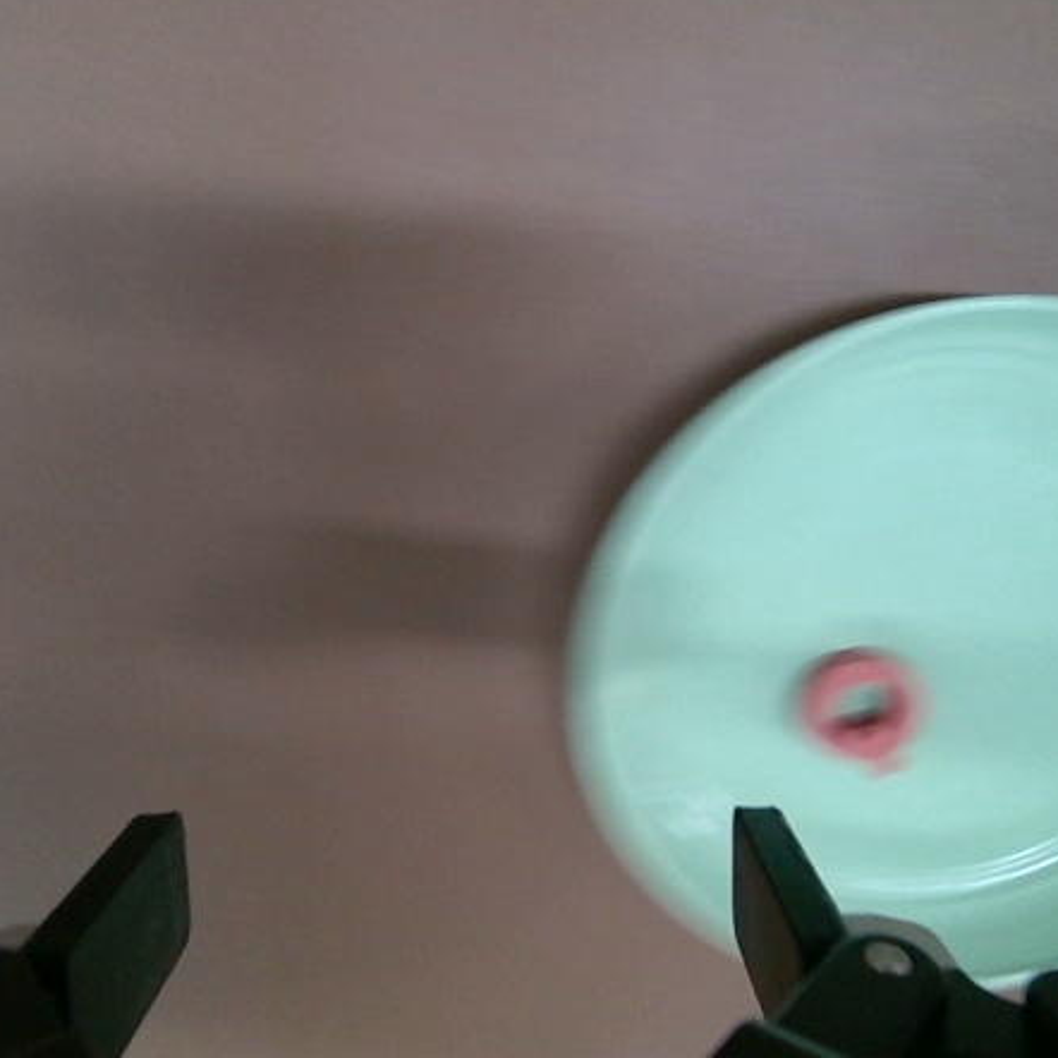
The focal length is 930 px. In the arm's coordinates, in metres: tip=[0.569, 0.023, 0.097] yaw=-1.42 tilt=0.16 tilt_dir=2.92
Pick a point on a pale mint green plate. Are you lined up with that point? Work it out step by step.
Pale mint green plate: pixel (1011, 494)
Where the gripper would land: (499, 603)
Error right in the image ≈ 0.135 m
Error up in the image ≈ 0.033 m
Image right, in the arm's axes = (cos(yaw), sin(yaw)) = (cos(-1.42), sin(-1.42)) = (0.150, -0.989)
Image up, in the arm's axes = (-sin(yaw), cos(yaw)) = (0.989, 0.150)
Move = error right · image right + error up · image up = 0.135 · (0.150, -0.989) + 0.033 · (0.989, 0.150) = (0.053, -0.129) m
Goal = tip + move = (0.569, 0.023) + (0.053, -0.129) = (0.622, -0.106) m
Length of the move = √(0.053² + (-0.129)²) = 0.139 m
Lined up (within 0.02 m)? 0.139 ≥ 0.02, so no
